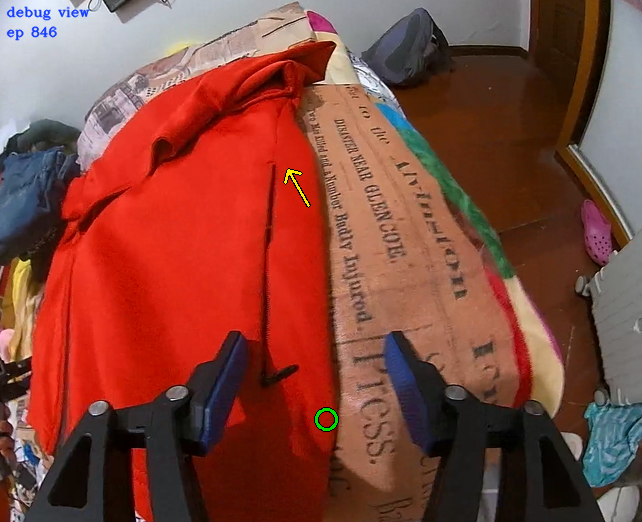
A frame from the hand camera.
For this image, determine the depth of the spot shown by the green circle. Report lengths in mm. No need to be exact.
107
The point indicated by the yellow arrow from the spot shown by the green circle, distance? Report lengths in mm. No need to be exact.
151
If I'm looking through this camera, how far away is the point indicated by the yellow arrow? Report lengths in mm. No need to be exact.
182
